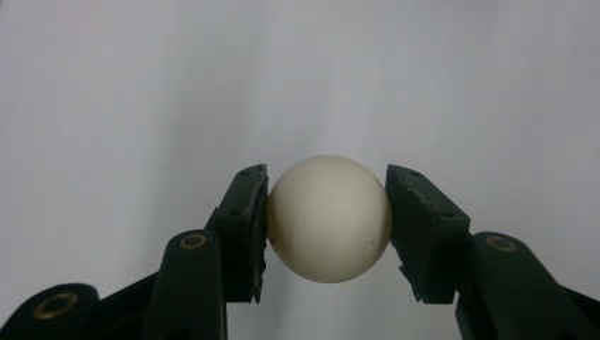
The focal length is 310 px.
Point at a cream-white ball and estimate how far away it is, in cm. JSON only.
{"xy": [330, 218], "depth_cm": 7.6}
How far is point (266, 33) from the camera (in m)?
0.232
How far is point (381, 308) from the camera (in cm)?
20.4
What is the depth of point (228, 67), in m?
0.233
